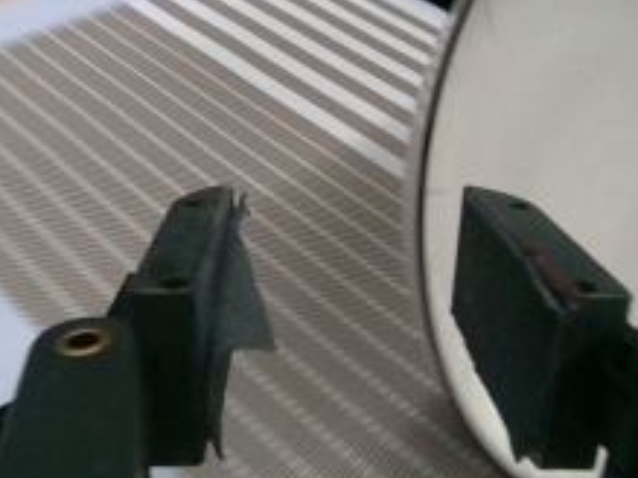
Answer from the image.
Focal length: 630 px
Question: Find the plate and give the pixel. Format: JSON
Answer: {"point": [633, 123]}

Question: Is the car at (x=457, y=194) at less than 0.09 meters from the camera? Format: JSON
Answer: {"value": null}

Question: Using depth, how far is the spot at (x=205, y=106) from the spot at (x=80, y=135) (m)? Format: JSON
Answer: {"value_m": 0.057}

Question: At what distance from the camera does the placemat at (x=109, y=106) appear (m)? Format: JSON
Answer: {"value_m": 0.272}

